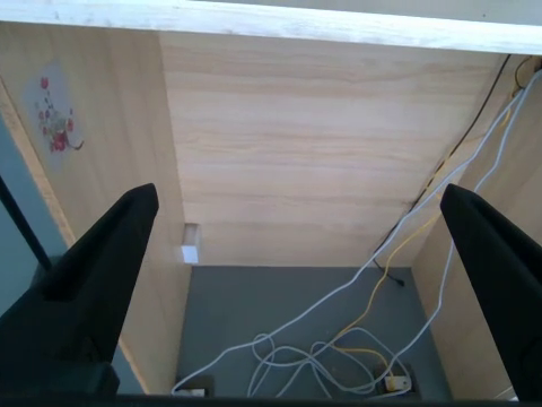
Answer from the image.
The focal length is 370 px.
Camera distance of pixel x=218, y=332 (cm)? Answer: 108.5cm
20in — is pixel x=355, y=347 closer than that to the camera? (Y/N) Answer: N
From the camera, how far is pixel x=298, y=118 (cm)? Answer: 83.5cm
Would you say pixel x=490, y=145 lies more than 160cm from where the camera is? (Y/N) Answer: N
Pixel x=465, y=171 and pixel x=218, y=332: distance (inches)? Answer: 32.1in
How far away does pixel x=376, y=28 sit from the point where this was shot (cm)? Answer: 25.9cm
